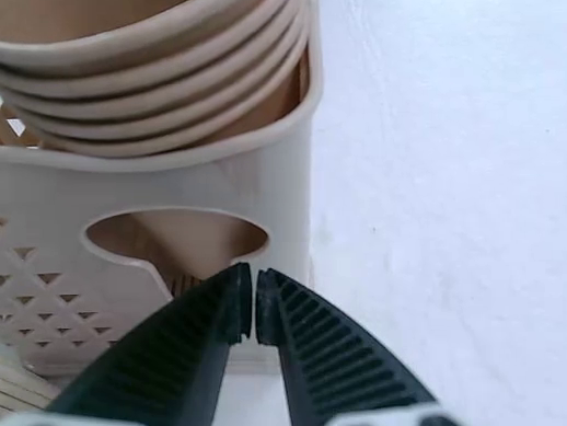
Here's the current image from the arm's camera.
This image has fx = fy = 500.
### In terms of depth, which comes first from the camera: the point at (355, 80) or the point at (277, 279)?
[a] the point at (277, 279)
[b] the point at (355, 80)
a

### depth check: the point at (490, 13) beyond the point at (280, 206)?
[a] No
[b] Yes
b

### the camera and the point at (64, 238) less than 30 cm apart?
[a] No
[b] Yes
b

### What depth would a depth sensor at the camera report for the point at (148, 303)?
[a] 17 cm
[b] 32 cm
a

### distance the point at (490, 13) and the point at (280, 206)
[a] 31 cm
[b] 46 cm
a

